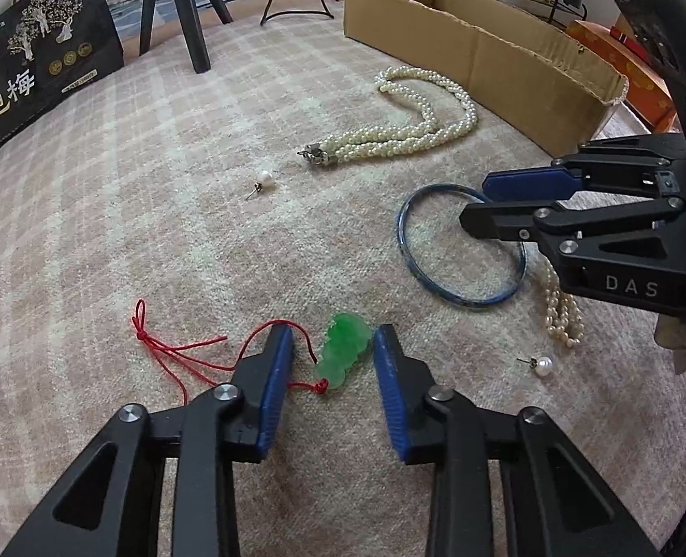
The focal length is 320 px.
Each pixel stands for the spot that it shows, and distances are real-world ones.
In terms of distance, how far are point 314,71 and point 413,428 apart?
248 mm

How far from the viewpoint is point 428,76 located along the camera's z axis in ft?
0.693

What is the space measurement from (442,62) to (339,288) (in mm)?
201

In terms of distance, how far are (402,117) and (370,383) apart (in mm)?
165

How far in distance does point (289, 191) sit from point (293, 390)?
9.4cm

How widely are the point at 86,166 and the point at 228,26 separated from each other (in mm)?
245

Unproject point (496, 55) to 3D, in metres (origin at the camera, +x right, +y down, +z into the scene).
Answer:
(0.108, -0.148, 0.159)

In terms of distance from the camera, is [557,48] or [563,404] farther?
[557,48]

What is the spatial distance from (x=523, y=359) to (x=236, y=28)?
0.396 meters

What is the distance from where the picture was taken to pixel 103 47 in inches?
7.74

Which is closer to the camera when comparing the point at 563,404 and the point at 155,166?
the point at 563,404

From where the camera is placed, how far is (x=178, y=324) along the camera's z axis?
119 millimetres

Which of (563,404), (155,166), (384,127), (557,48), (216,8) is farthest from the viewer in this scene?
(216,8)

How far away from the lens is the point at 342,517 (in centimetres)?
9.2

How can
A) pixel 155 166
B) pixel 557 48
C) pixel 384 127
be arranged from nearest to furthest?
1. pixel 155 166
2. pixel 384 127
3. pixel 557 48

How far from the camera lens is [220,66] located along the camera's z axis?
217 mm

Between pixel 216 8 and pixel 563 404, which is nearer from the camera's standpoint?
pixel 563 404

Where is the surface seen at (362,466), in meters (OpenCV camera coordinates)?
(0.008, 0.069, 0.101)

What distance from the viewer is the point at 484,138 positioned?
184mm

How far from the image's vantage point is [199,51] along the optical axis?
0.214 metres

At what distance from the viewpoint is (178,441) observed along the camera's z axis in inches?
2.53

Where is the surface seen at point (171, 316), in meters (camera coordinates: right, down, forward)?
(-0.072, 0.017, 0.121)

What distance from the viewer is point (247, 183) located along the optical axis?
15.4cm
